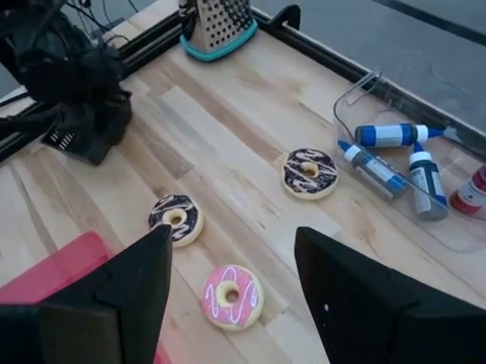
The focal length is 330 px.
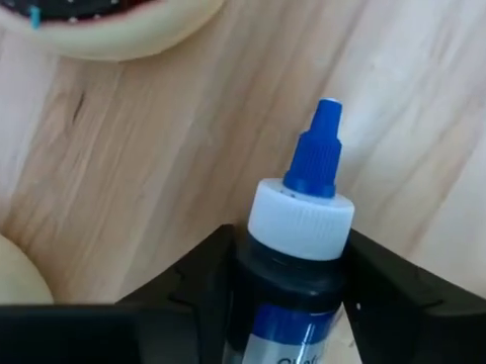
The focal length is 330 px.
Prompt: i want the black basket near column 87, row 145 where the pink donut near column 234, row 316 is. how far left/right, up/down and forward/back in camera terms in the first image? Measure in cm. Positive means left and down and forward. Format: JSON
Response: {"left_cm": -24.5, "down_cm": 23.5, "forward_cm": -17.5}

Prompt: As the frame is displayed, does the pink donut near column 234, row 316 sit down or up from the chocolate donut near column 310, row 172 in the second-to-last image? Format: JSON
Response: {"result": "down"}

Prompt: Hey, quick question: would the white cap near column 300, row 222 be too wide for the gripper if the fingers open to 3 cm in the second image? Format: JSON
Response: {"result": false}

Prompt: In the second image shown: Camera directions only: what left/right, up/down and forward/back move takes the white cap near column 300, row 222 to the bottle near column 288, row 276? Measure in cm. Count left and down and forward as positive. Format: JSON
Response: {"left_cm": 0.3, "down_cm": 1.3, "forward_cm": -0.1}

